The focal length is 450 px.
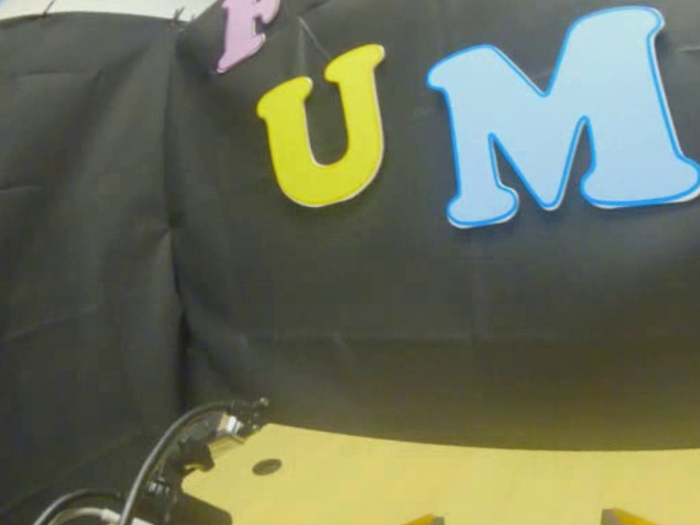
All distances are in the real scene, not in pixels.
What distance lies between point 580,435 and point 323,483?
39.4cm

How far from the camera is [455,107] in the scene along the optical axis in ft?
2.10

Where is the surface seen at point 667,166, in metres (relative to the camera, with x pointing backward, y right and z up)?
(-0.409, 0.354, 0.146)

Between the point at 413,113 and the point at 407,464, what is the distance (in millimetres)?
627

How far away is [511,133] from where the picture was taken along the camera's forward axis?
56.9 centimetres

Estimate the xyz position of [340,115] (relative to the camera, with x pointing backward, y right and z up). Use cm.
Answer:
(-81.2, -3.9, 31.6)

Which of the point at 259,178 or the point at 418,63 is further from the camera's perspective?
the point at 259,178

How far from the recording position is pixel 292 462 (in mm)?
676

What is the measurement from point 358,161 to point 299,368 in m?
0.48

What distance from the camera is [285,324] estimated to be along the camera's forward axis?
934 mm

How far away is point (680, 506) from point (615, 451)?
0.607 ft

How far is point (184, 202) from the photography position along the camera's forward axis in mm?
1111

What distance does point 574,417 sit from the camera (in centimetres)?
53.1

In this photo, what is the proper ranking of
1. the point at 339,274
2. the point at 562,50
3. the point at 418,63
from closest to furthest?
the point at 562,50 → the point at 418,63 → the point at 339,274

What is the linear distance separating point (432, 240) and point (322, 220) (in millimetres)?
250

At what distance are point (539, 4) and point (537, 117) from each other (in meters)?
0.23

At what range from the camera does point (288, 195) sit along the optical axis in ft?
2.98

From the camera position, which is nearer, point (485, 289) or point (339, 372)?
point (485, 289)

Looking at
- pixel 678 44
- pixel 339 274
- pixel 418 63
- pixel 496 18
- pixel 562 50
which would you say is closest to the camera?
pixel 678 44

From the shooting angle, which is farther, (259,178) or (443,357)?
(259,178)

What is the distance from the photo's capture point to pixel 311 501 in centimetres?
54.0

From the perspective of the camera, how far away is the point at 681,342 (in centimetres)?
41.7

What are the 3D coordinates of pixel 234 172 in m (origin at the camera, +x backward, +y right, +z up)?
(-1.026, -0.292, 0.247)
